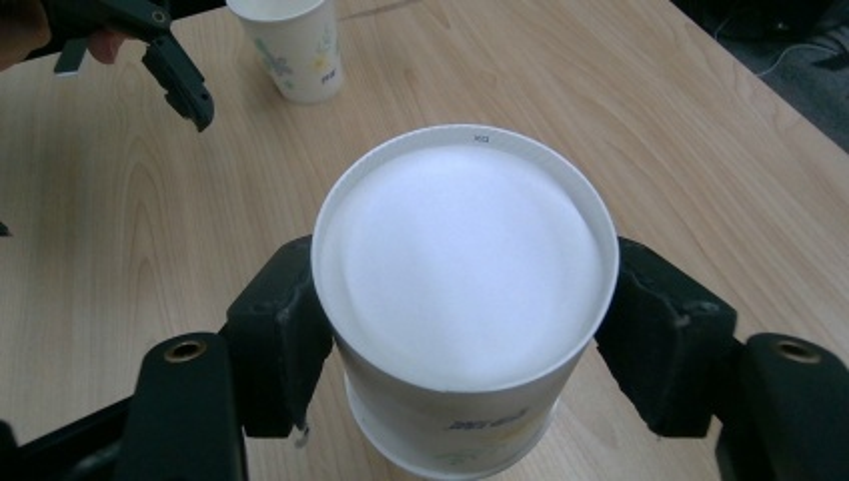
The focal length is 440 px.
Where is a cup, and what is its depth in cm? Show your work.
Location: (463, 255)
Edges: (316, 226), (577, 359)
Apparent span = √((577 - 316)² + (359 - 226)²) = 293 px
Actual span ≈ 5.1 cm
Depth = focal length × actual span / apparent span = 440 × 5.1 / 293 = 7.7 cm
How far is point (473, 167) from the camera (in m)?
0.091
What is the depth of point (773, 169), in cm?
29.6
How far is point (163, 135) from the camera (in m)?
0.343
